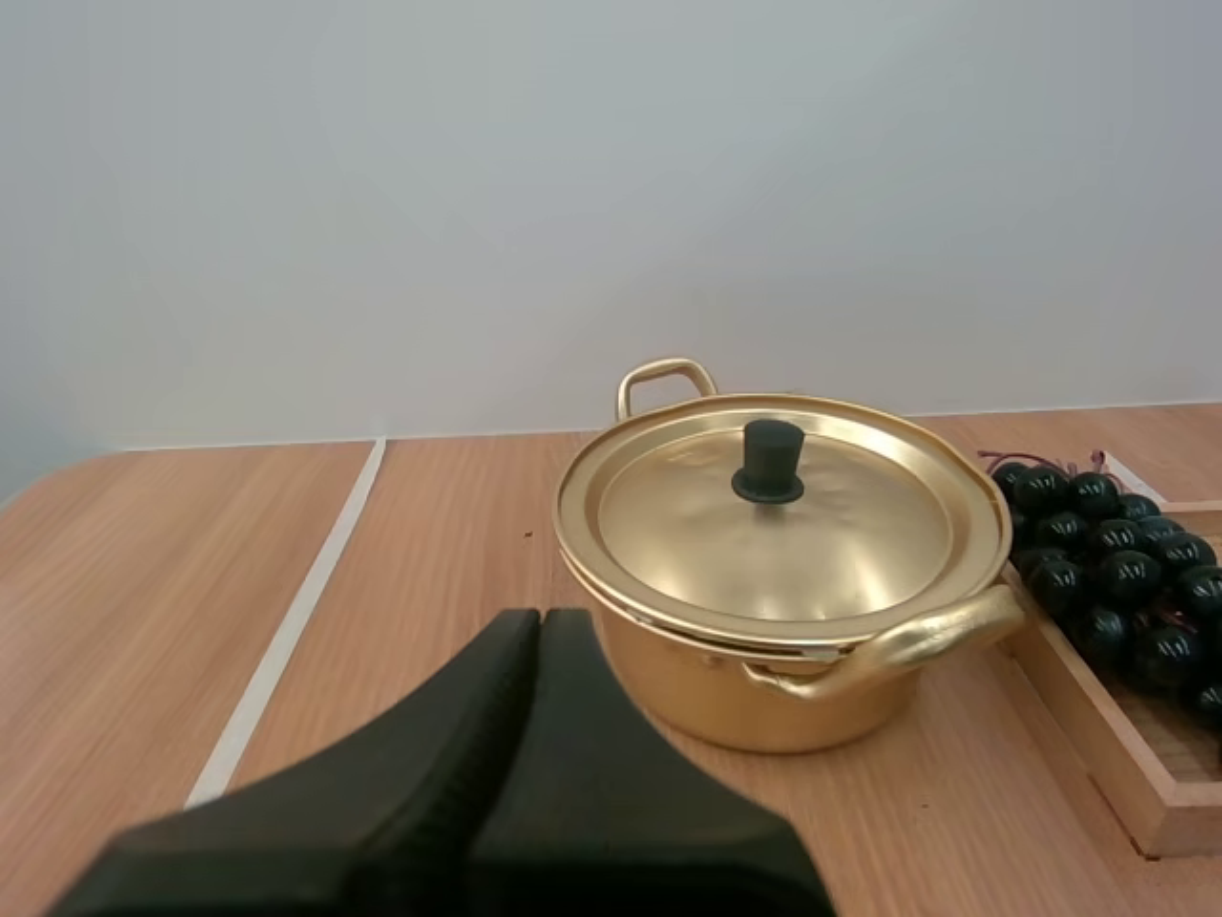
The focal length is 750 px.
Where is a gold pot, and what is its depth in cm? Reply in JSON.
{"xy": [764, 700], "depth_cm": 24.4}
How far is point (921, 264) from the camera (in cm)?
44.9
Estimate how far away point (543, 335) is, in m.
0.47
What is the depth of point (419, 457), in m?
0.48
